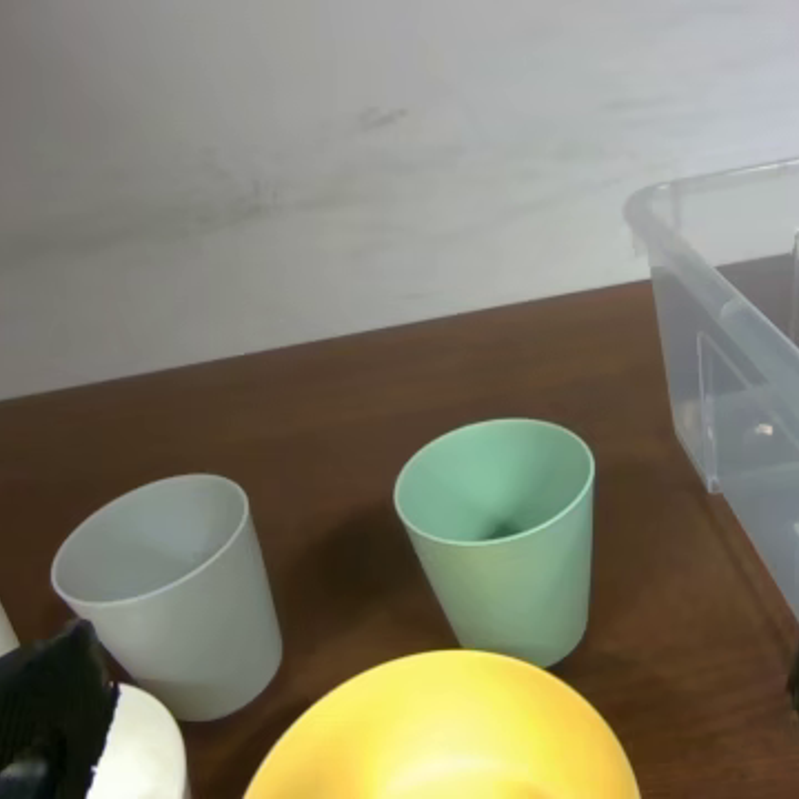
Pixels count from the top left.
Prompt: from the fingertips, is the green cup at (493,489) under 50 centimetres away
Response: Yes.

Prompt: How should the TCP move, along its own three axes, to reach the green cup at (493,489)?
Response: Right 1.6 centimetres, then down 10.6 centimetres, then forward 20.3 centimetres.

